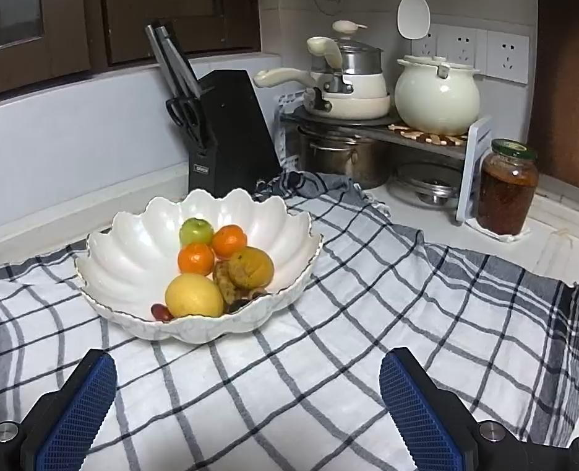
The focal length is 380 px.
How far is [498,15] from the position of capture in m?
0.55

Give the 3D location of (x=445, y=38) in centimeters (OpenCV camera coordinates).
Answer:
(32.1, -39.2, 64.9)

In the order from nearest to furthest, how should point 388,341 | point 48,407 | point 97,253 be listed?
point 48,407, point 388,341, point 97,253

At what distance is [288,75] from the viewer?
23.31 inches

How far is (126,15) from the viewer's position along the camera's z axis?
0.57m

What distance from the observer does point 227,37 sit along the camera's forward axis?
74.4 cm

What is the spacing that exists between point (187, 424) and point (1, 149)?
48.9 centimetres

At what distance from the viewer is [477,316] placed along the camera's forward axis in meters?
0.41

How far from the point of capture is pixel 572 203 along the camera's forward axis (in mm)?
587

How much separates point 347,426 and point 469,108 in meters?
0.54

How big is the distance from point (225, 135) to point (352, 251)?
0.28m

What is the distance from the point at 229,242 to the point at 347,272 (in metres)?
0.16

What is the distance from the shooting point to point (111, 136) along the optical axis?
1.911 feet

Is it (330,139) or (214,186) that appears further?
(330,139)

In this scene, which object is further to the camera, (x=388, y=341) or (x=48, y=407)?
(x=388, y=341)

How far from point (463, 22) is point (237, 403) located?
2.441 ft

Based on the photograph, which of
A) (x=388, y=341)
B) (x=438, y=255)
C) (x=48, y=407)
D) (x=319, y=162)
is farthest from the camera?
(x=319, y=162)

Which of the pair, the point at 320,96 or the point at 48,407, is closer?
the point at 48,407

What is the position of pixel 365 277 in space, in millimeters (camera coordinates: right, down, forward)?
(98, 53, 480)

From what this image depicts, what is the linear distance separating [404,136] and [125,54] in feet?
1.70

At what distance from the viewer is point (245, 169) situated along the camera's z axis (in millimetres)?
661

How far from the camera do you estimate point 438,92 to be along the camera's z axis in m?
0.57

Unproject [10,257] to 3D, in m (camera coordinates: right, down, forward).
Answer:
(-0.447, 0.033, 0.497)
